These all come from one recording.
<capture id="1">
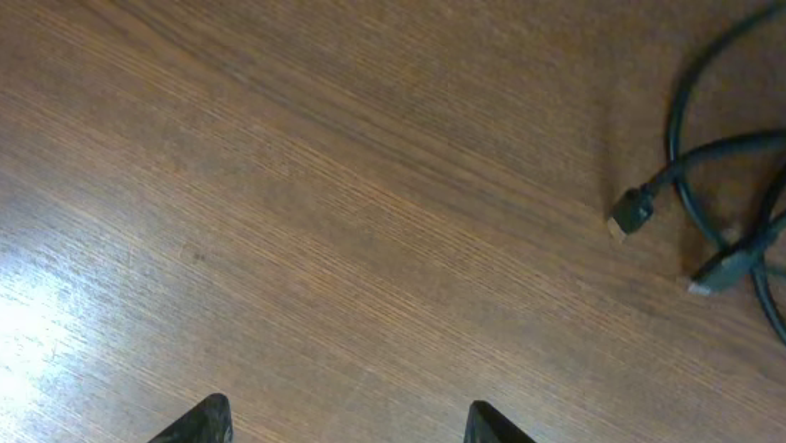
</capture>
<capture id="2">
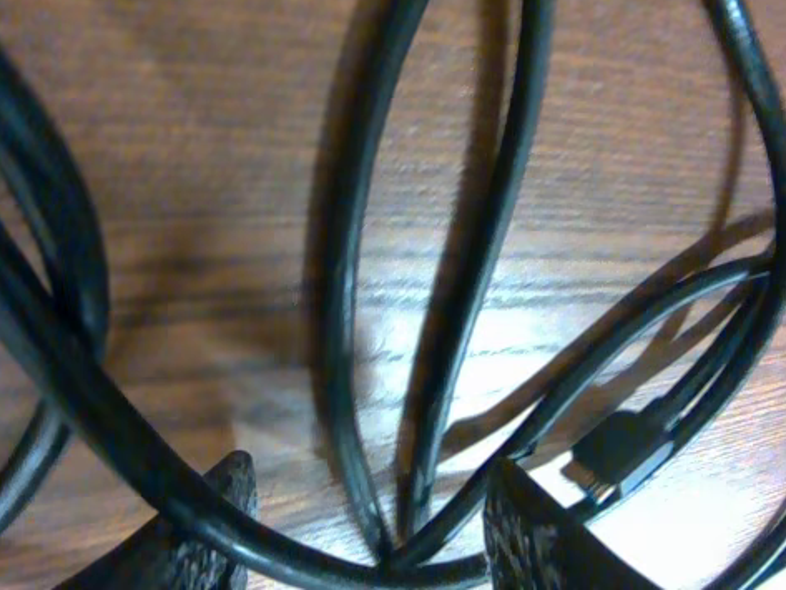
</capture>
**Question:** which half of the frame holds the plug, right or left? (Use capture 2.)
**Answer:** right

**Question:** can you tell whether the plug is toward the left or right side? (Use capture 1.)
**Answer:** right

